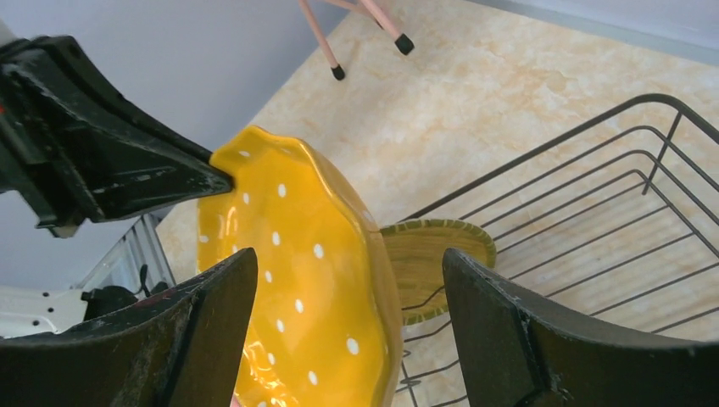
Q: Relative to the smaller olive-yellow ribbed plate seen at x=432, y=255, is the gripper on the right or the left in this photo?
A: left
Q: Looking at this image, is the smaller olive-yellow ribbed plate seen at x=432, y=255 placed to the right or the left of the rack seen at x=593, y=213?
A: left
